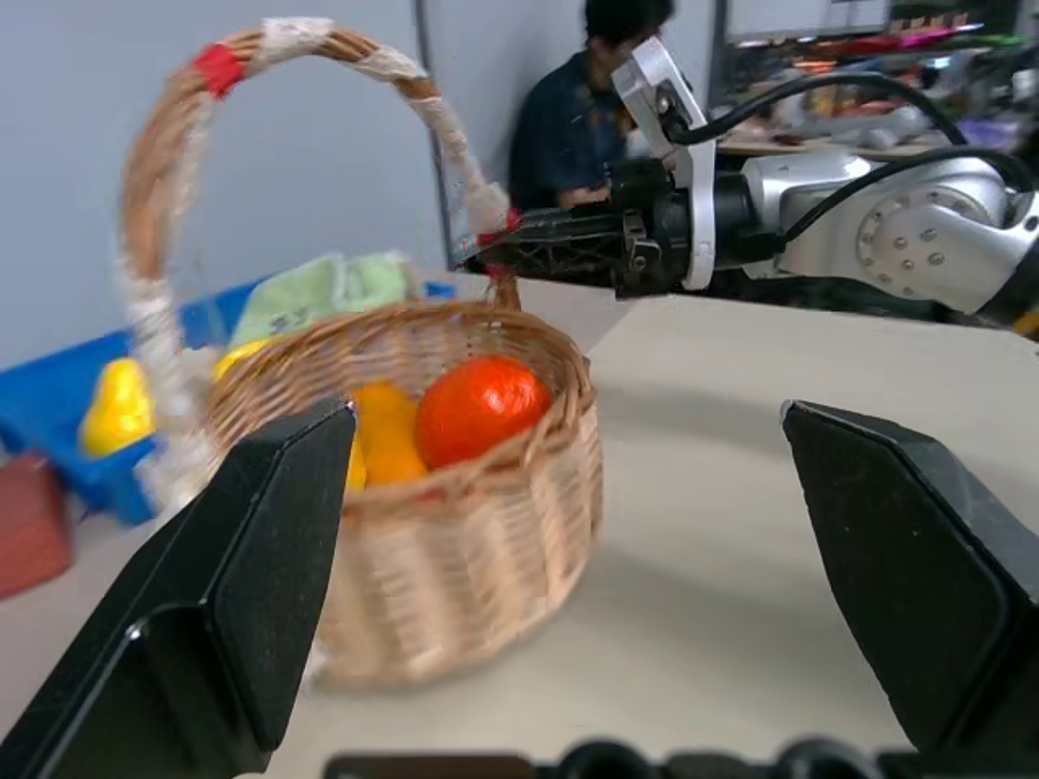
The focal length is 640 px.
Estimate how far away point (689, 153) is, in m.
0.30
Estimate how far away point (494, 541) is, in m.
0.26
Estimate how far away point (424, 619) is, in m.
0.27
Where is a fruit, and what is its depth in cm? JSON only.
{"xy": [489, 398], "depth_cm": 31.1}
